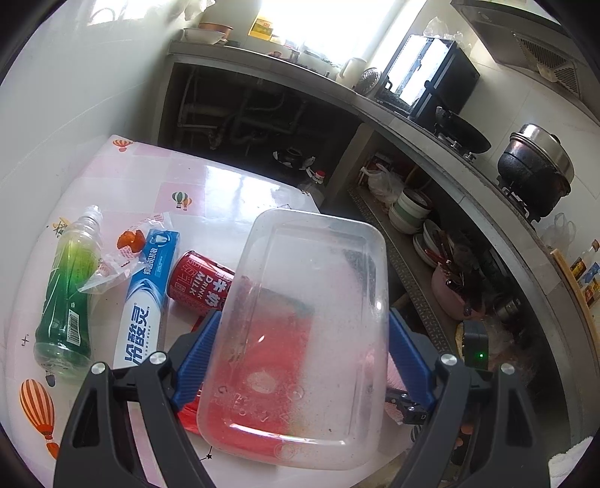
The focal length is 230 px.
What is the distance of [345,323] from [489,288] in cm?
100.0

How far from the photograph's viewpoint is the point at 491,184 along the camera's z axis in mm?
422

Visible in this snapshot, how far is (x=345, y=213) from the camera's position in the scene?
125.3 centimetres

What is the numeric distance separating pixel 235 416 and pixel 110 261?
0.680 ft

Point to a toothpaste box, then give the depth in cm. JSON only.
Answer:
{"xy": [144, 300], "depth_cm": 20.5}

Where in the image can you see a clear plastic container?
(300,338)

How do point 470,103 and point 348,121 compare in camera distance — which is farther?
point 348,121

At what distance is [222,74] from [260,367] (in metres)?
1.243

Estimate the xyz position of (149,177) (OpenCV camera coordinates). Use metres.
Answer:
(-0.308, -0.152, 0.378)

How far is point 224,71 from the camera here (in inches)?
32.31

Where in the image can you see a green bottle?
[69,296]

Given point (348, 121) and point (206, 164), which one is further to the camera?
point (348, 121)

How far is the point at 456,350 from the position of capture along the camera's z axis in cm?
56.1

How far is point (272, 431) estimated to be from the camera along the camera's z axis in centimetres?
7.7

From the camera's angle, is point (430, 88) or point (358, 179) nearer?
point (430, 88)

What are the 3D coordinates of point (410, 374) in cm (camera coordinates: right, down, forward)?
(4.7, 5.1, 7.9)

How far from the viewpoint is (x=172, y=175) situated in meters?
0.415

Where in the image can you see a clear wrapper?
(120, 255)

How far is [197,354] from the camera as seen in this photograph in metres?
0.082

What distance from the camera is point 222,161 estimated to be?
1.393 m

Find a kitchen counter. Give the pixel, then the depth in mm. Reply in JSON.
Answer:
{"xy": [420, 139], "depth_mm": 631}

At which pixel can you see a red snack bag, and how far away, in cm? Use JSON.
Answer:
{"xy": [262, 360], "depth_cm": 9.7}

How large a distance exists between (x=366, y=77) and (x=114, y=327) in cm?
180.9
